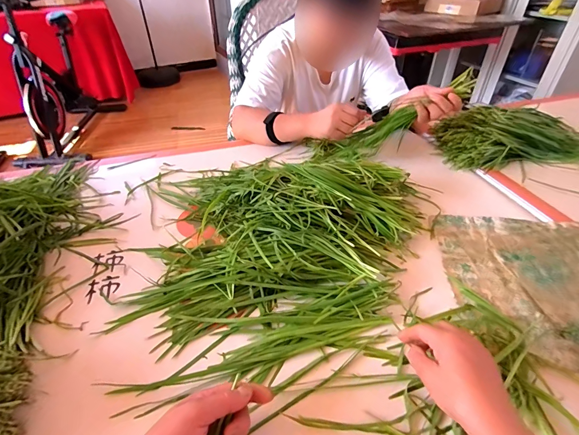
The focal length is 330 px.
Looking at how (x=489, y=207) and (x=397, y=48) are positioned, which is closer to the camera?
(x=489, y=207)

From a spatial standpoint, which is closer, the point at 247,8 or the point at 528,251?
the point at 528,251

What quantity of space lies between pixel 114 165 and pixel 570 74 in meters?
2.707

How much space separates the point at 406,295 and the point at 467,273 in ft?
0.353

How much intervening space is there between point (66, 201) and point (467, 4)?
2320mm

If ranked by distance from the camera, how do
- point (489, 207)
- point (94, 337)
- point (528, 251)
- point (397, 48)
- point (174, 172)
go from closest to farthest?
point (94, 337), point (528, 251), point (489, 207), point (174, 172), point (397, 48)

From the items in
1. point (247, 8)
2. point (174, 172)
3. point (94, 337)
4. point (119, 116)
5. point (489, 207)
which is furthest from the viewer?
point (119, 116)

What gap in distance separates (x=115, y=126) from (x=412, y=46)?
7.053 feet

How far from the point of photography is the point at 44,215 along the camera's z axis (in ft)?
1.782

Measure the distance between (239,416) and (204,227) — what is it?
0.321 metres

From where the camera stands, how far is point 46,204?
58.7cm

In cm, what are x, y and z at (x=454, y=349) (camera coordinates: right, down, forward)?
(15.7, 12.5, 32.0)

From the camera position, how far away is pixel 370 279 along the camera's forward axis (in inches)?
18.54

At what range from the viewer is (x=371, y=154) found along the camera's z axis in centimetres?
75.0

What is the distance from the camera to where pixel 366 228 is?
554 millimetres

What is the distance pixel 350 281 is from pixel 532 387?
226 millimetres

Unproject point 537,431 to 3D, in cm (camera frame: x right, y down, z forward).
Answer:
(25.7, 22.1, 35.2)

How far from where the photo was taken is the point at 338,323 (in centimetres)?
43.6

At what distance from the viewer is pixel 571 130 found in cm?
84.2

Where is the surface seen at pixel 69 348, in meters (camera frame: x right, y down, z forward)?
(-0.282, 0.167, 0.413)

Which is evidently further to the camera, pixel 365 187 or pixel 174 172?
pixel 174 172

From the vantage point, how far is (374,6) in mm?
795

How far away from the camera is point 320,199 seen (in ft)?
1.802
